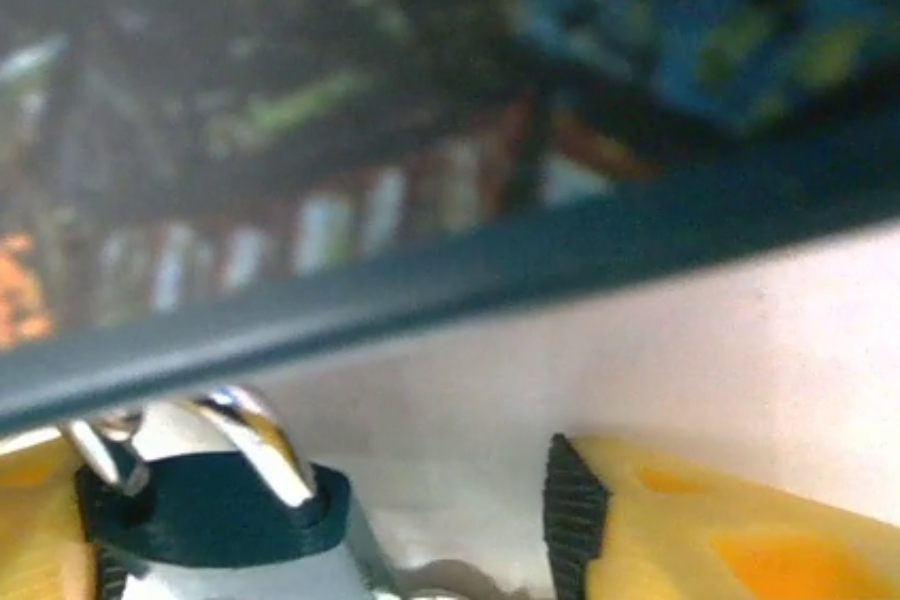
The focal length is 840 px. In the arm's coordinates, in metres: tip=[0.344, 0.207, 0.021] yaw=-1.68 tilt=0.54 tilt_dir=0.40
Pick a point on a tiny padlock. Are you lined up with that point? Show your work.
Tiny padlock: pixel (222, 543)
Spot straight below the gripper: (341, 475)
Offset right in the image ~ -0.006 m
Offset up in the image ~ -0.001 m
Image right, in the arm's axes = (cos(yaw), sin(yaw)) = (cos(-1.68), sin(-1.68)) = (-0.109, -0.994)
Image up, in the arm's axes = (-sin(yaw), cos(yaw)) = (0.994, -0.109)
Move = offset right * image right + offset up * image up = -0.006 * (-0.109, -0.994) + (-0.001) * (0.994, -0.109) = (0.000, 0.006) m
Goal = tip + move = (0.344, 0.207) + (0.000, 0.006) = (0.344, 0.213) m
Length of the move = sqrt(0.000**2 + 0.006**2) = 0.006 m
Lined up (within 0.02 m)? 0.006 < 0.02, so yes
